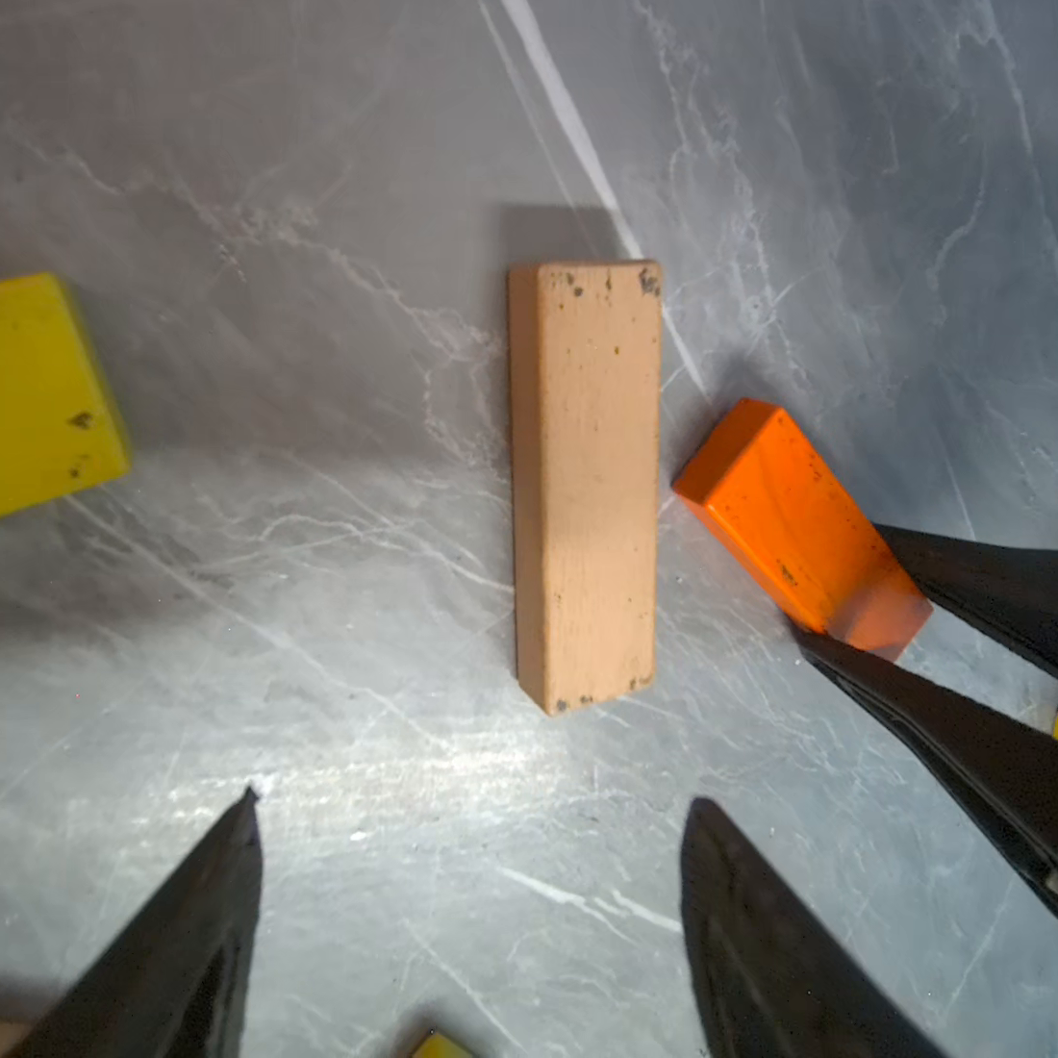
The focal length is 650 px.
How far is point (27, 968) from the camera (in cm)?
12.0
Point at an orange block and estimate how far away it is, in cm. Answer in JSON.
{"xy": [757, 483], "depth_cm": 15.6}
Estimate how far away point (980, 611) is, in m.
0.18
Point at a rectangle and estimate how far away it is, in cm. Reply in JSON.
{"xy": [584, 310], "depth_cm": 12.6}
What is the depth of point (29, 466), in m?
0.10
